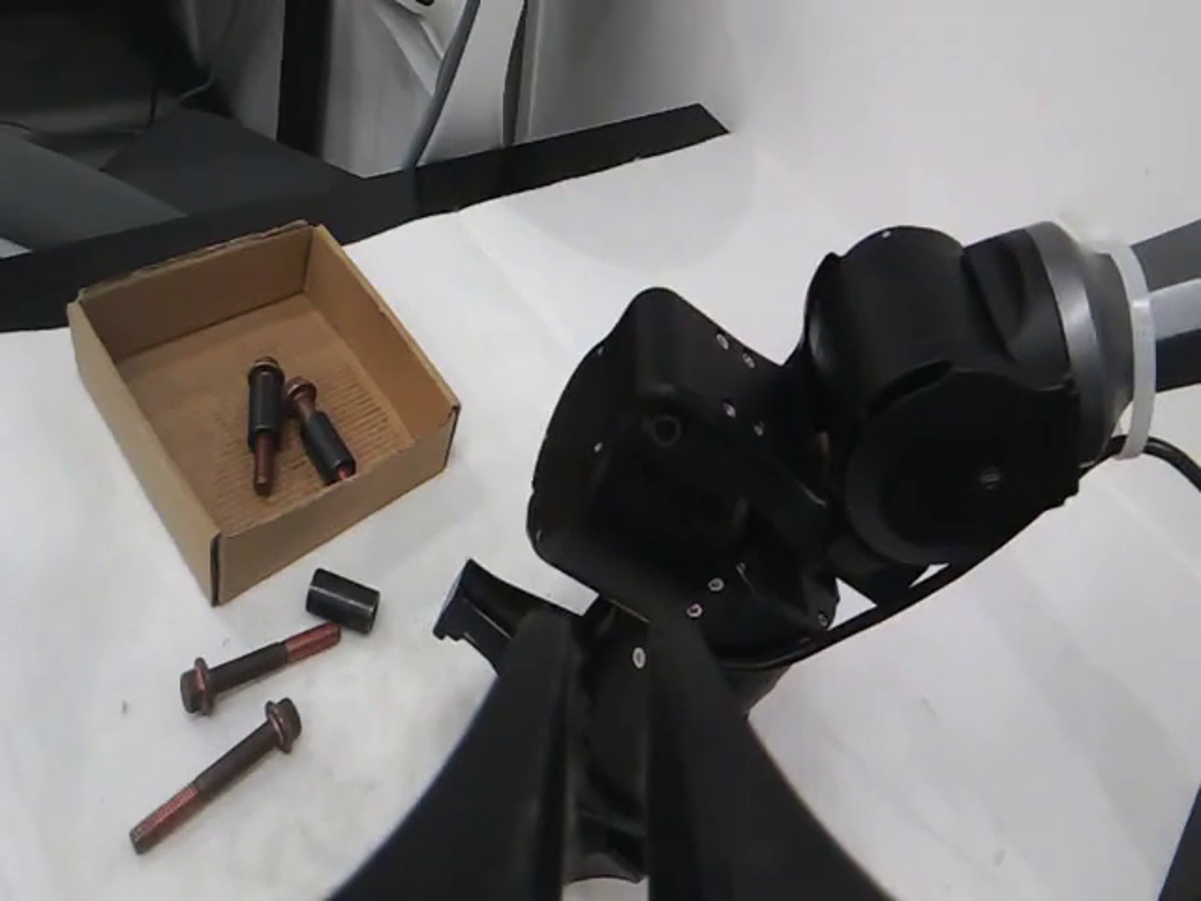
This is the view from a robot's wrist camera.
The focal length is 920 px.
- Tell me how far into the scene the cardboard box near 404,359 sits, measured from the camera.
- 49.3 centimeters
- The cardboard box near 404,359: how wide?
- 14.8 centimeters
